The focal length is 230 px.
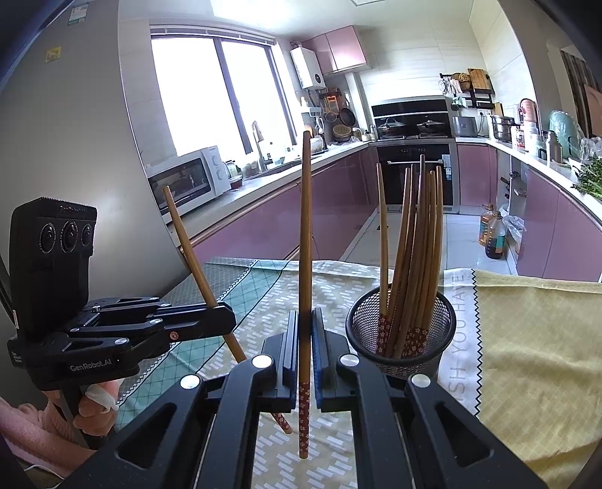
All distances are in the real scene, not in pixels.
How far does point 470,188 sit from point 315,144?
1578mm

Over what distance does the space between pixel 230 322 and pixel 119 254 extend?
0.495 meters

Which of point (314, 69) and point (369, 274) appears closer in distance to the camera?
point (369, 274)

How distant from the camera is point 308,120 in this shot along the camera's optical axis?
2069mm

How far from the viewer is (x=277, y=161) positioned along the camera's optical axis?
5.585ft

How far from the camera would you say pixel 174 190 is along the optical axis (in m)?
0.803

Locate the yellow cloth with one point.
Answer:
[527,338]

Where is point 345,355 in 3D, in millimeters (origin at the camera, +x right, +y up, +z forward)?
(16, -36, 80)

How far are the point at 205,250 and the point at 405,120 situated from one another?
233.8 cm

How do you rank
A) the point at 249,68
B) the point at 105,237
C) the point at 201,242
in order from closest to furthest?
the point at 105,237, the point at 201,242, the point at 249,68

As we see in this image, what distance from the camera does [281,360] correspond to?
0.265 feet

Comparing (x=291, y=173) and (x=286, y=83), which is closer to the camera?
(x=291, y=173)

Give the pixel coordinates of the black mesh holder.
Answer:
(441,329)

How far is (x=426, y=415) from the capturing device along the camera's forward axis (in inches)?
1.88

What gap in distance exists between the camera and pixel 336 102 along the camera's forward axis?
2264 millimetres

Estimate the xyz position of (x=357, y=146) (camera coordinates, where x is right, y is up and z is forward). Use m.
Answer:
(0.501, 1.027, 1.859)

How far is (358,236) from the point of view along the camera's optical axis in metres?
1.959

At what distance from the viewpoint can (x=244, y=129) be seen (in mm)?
1630

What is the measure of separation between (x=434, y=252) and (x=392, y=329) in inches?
2.95
